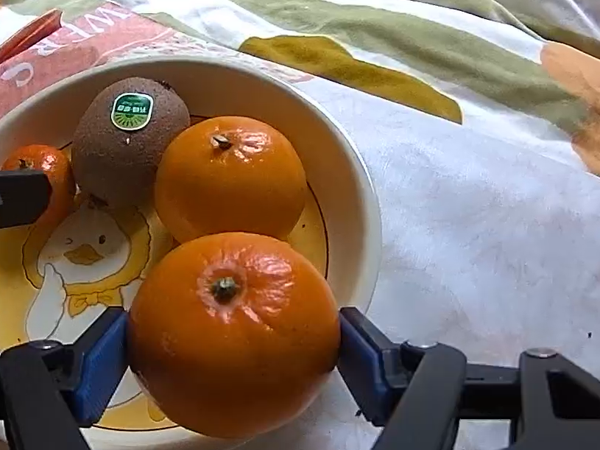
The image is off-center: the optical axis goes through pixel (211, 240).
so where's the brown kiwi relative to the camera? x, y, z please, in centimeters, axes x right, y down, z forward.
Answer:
(-4.5, -2.4, 23.9)
